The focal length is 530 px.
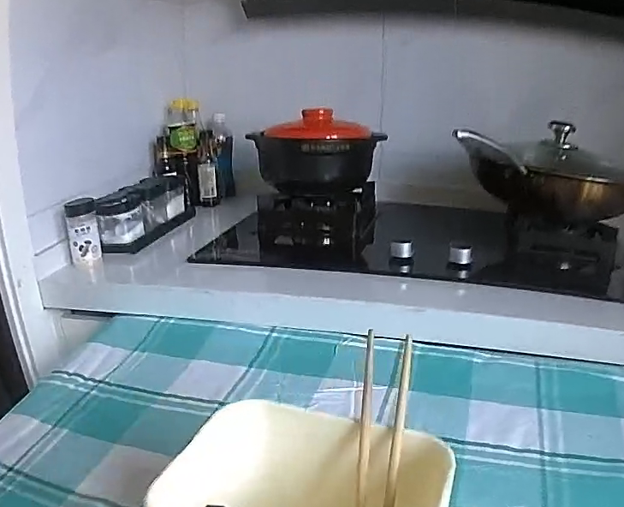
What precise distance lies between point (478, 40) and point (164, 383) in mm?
934

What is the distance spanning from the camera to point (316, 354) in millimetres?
653

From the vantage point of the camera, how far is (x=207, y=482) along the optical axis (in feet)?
1.02

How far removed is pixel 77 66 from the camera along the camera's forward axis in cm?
86.9

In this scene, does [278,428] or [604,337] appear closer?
[278,428]

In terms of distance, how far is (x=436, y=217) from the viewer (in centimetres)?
103.8

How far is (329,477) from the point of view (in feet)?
1.11

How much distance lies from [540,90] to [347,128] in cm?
46.8

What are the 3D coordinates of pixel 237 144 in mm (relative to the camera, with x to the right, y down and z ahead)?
(-182, -271, 1265)

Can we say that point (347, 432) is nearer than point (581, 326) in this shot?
Yes

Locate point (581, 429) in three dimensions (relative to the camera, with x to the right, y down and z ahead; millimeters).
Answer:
(290, 179, 489)

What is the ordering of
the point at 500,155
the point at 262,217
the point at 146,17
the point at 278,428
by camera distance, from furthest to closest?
the point at 146,17 > the point at 262,217 > the point at 500,155 > the point at 278,428

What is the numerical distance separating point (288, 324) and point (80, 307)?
36.9cm

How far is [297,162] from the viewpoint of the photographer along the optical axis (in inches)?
35.47

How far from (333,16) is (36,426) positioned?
1.01m

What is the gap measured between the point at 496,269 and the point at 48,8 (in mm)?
864

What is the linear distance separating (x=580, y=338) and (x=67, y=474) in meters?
0.62

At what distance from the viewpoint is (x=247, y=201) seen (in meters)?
1.21

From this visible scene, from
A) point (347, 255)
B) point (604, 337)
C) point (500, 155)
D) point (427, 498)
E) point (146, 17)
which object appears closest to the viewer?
point (427, 498)

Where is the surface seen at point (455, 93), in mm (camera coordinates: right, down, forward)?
(304, -364, 1103)

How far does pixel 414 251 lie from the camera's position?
0.85 m

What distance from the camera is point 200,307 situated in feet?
2.44

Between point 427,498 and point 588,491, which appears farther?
point 588,491
